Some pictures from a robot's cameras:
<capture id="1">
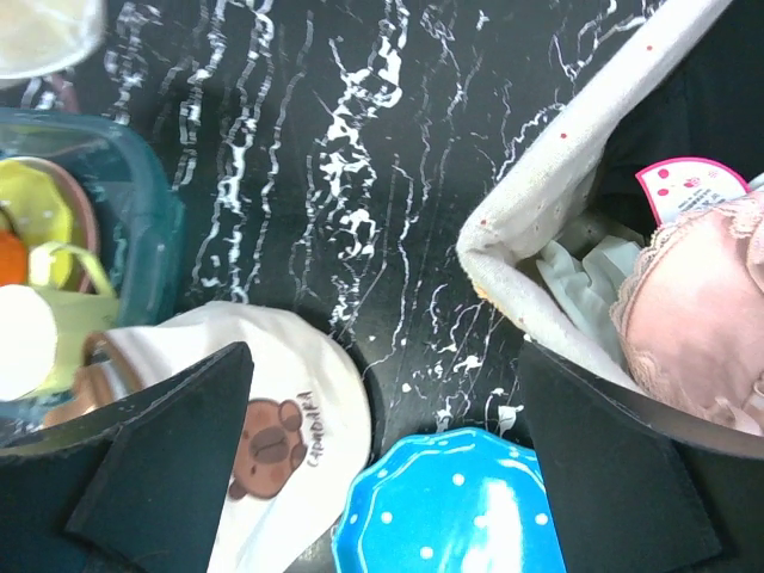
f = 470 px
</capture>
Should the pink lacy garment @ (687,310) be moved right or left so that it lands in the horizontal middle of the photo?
Left.
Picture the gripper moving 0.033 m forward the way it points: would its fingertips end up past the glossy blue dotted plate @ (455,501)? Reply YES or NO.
YES.
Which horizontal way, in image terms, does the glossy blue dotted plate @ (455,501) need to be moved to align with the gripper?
Left.
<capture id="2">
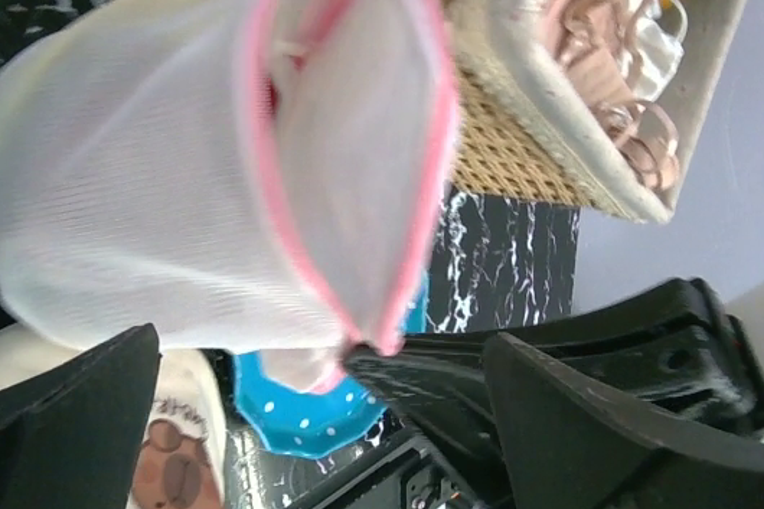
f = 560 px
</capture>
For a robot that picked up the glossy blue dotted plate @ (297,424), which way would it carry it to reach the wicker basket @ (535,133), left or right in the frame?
Right.
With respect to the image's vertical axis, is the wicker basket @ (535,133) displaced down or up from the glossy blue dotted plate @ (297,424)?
Up.
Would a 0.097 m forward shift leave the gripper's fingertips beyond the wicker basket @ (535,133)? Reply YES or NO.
NO.
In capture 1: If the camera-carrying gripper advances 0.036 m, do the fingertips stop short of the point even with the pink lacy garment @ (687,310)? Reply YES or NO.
YES.
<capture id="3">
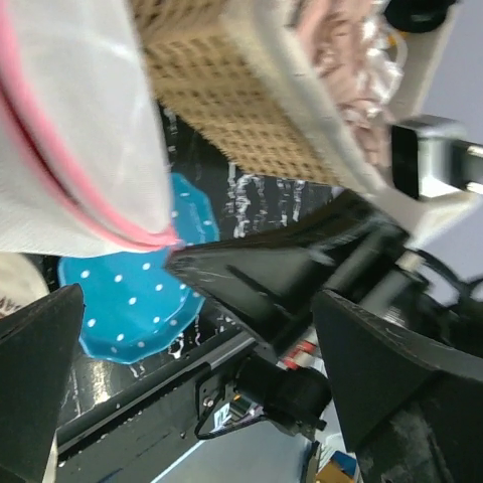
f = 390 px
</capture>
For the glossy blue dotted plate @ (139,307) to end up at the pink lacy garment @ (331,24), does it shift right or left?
Right.
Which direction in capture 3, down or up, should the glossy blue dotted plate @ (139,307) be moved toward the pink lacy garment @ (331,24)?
Up.
